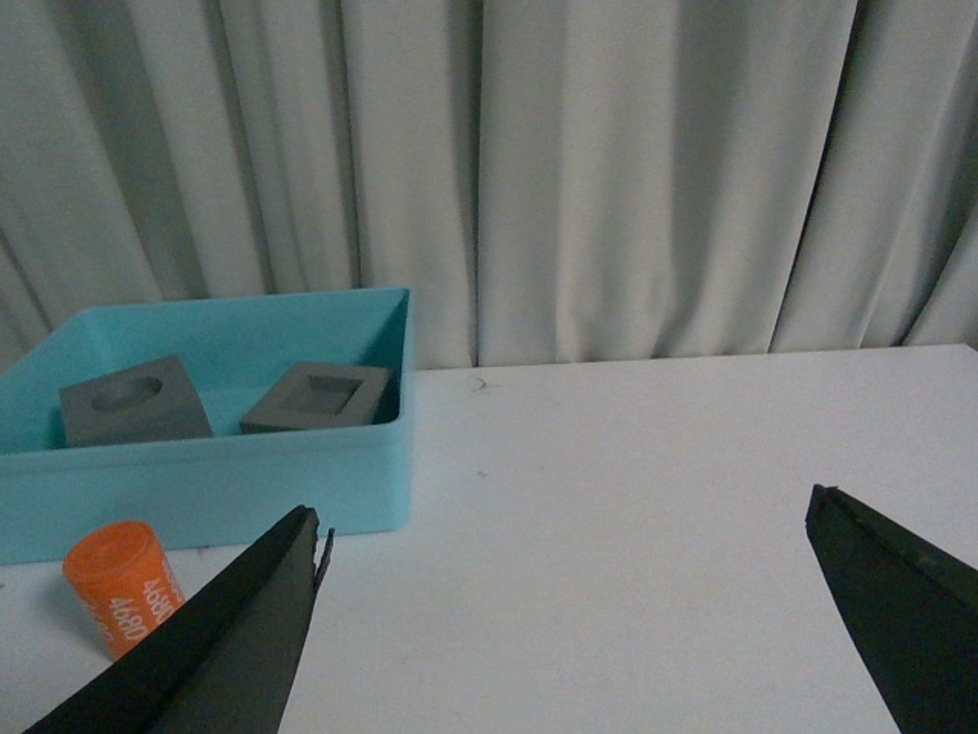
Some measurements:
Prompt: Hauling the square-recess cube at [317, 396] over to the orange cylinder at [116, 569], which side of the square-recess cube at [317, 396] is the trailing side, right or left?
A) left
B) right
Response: B) right

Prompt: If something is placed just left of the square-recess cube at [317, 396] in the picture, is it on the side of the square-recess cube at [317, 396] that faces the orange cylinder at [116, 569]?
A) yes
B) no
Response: A) yes

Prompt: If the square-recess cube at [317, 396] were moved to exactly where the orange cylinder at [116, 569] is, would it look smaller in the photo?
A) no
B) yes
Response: A) no

